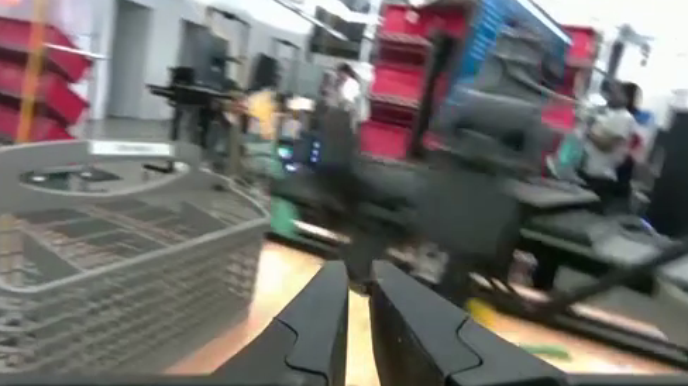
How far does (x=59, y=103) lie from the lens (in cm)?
321.5

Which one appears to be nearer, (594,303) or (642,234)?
(594,303)

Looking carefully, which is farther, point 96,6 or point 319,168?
point 96,6

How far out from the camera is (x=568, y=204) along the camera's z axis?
51.01 inches

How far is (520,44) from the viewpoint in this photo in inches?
19.43

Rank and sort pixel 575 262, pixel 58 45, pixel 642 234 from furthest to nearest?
pixel 58 45, pixel 642 234, pixel 575 262

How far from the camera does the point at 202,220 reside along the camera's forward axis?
0.525 metres

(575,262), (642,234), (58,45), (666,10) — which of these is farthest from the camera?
(666,10)

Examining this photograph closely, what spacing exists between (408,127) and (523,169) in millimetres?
2224

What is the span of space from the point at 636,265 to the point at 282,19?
485.4cm

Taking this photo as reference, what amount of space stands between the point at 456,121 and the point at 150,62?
16.126ft

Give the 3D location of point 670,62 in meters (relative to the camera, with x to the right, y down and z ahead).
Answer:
(2.965, -1.186, 4.325)

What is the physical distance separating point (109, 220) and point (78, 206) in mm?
40

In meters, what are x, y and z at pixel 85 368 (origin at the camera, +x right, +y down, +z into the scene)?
(-0.197, 0.134, 0.332)

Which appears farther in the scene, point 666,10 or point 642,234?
point 666,10

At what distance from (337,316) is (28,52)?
3842mm

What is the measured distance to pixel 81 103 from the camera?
132.21 inches

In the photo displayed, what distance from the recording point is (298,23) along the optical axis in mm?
5001

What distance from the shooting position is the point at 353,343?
0.557 m

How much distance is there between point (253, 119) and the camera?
15.446 feet

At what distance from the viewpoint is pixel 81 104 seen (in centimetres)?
336.2

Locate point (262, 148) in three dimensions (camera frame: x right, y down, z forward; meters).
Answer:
(-0.865, -0.467, 4.813)

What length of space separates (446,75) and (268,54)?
4061 mm
